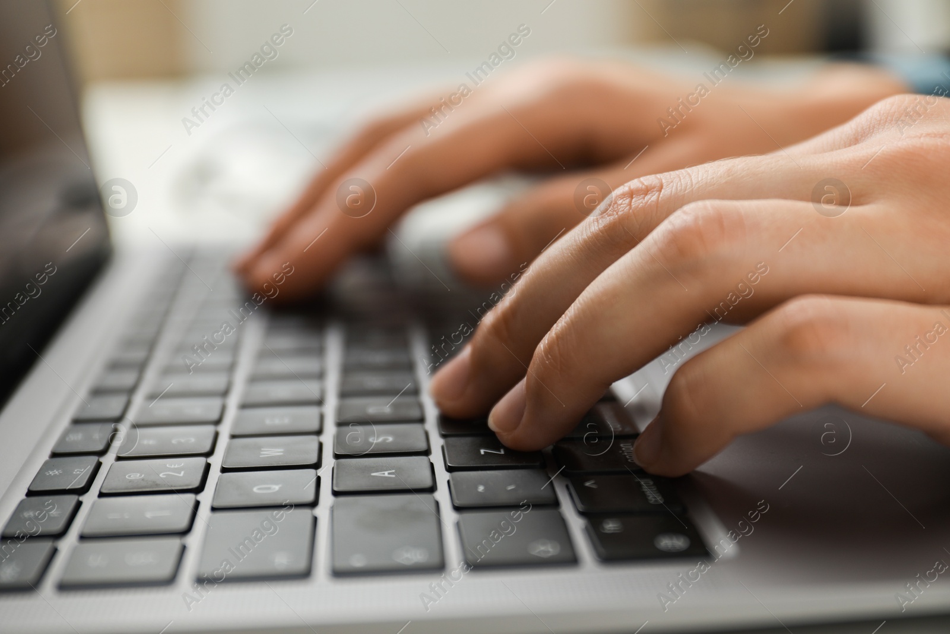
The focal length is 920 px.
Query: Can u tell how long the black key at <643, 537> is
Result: 0.6 inches
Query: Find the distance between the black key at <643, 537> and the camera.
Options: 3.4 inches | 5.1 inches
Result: 5.1 inches
